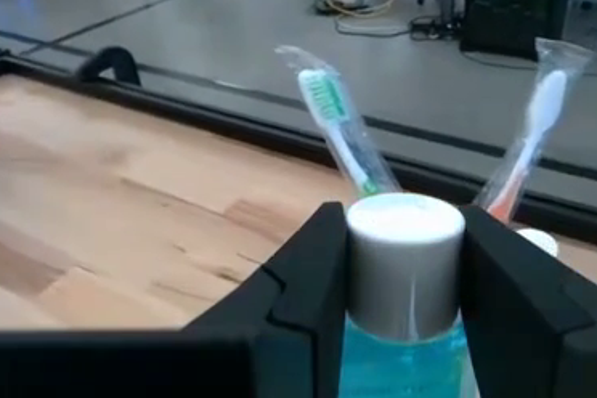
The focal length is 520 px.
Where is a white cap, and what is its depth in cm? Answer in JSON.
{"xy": [406, 225], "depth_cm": 9.3}
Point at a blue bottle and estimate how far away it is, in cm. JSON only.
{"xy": [406, 381], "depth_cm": 10.3}
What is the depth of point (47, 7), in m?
3.712
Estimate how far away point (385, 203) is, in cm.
10.1
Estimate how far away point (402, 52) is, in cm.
290.5
